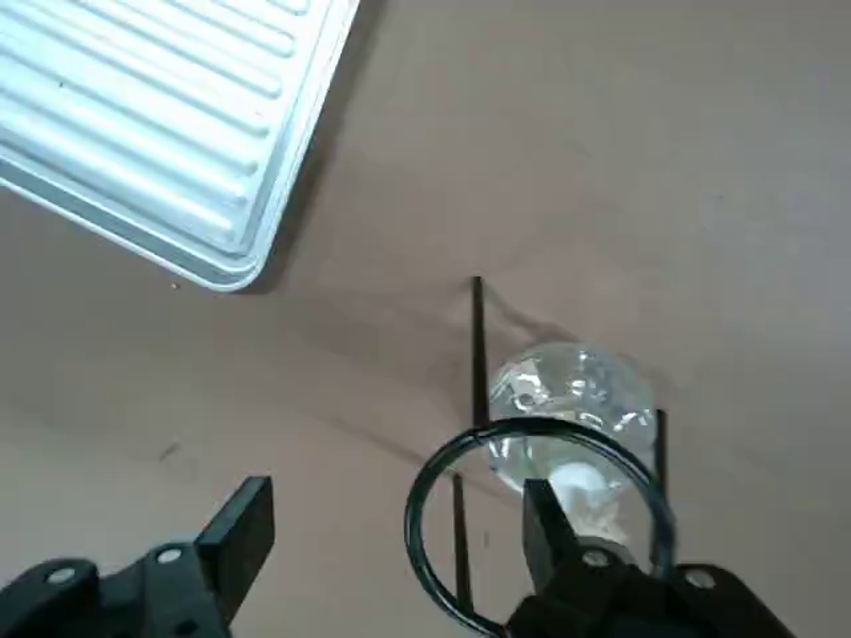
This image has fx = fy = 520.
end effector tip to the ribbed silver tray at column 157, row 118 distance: 239 millimetres
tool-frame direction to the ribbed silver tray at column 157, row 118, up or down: up
